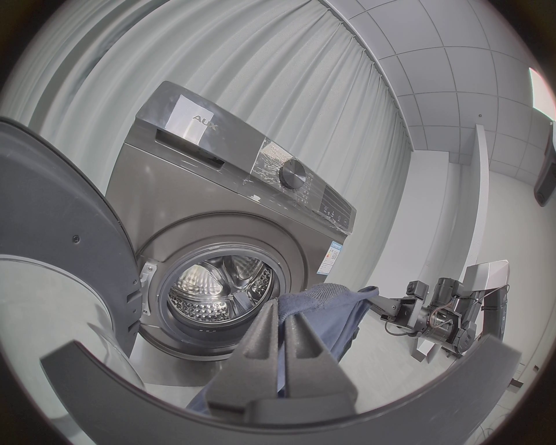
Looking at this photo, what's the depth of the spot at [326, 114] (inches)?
37.6 in
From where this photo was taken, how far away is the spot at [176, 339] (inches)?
10.6 in
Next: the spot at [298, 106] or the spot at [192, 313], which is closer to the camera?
the spot at [192, 313]
